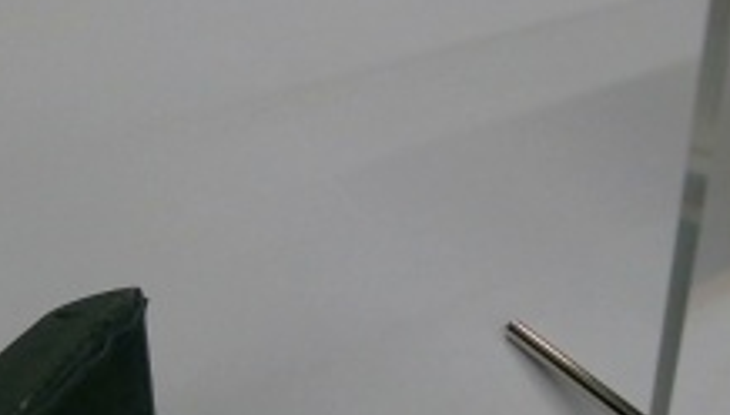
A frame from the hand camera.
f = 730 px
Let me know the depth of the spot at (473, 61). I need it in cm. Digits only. 35.6
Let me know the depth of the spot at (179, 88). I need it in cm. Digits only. 33.3
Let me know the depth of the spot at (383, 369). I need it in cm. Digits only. 20.6
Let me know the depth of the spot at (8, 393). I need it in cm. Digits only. 6.9
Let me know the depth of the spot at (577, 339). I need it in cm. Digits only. 21.6
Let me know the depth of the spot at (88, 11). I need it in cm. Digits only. 39.4
